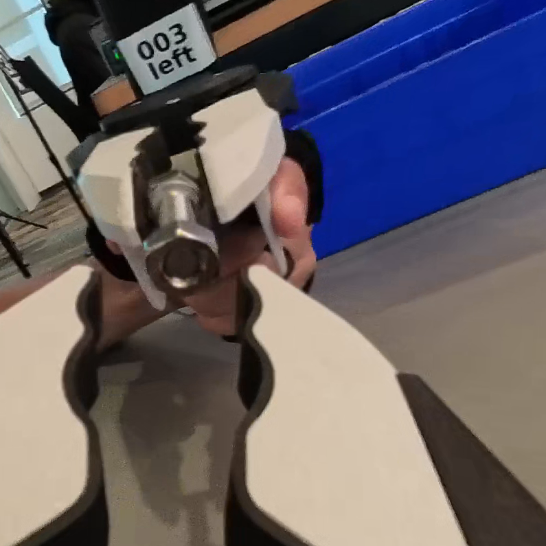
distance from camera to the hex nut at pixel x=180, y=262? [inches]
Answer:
~5.3 inches
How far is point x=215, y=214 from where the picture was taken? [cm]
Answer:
~15.0 centimeters
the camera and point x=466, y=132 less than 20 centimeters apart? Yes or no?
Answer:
no
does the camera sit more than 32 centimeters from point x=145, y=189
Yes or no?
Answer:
no
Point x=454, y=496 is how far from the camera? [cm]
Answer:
~7.6 centimeters
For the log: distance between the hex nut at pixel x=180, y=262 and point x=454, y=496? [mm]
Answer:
~82 millimeters
